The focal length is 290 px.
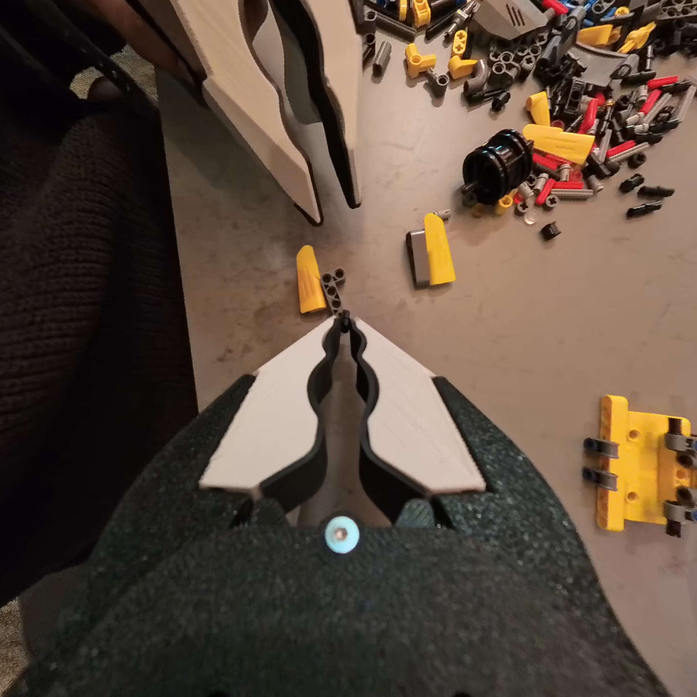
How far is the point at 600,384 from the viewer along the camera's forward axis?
0.167 metres

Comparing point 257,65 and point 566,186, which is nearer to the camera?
point 257,65

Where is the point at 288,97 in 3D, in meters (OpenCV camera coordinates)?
(-0.034, -0.142, 0.165)

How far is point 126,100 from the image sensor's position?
19.2 cm

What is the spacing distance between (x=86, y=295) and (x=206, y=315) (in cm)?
5.6

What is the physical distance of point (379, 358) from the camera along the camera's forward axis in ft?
0.344

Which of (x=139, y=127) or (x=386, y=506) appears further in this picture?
(x=139, y=127)

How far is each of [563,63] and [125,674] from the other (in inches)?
11.69

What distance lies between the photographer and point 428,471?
0.067 meters

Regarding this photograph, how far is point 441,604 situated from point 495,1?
278 mm

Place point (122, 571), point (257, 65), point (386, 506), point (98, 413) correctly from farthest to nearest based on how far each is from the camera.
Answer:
1. point (98, 413)
2. point (257, 65)
3. point (386, 506)
4. point (122, 571)

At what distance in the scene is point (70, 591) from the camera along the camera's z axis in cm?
26.0

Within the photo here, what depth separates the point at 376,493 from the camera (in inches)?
3.01

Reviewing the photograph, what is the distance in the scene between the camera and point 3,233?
0.125 metres

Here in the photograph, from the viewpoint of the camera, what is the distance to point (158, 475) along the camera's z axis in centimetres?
6.6

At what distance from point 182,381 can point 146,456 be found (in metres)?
0.050

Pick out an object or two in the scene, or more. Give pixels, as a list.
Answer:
- small black pin (345, 320)

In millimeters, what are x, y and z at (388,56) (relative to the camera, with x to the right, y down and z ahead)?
(25, -184, 184)
